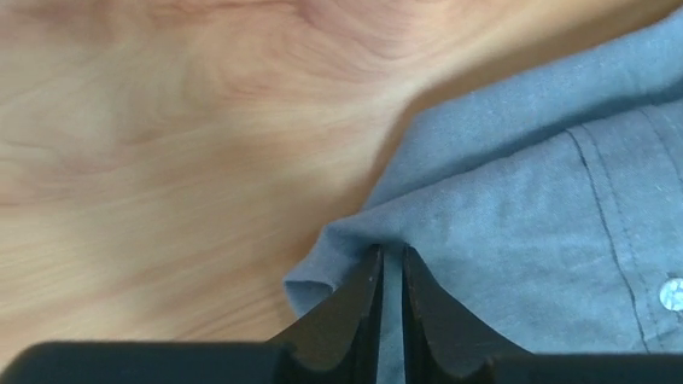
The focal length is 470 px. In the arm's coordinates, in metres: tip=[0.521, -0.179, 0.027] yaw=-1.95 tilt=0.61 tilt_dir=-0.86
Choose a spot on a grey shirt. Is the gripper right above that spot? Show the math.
Grey shirt: at (567, 222)
Spot straight below the gripper: (379, 238)
Offset right in the picture: about 0.052 m
Offset up in the picture: about 0.011 m
Picture right, in the arm's axes = (cos(yaw), sin(yaw)) = (cos(-1.95), sin(-1.95)) = (-0.370, -0.929)
Picture up, in the arm's axes = (-sin(yaw), cos(yaw)) = (0.929, -0.370)
Move = offset right * picture right + offset up * picture up = 0.052 * (-0.370, -0.929) + 0.011 * (0.929, -0.370) = (-0.009, -0.052) m
New position = tip + move = (0.521, -0.179) + (-0.009, -0.052) = (0.512, -0.231) m
Distance to move = sqrt((-0.009)^2 + (-0.052)^2) = 0.053 m
Lined up (within 0.02 m)? 0.053 >= 0.02, so no
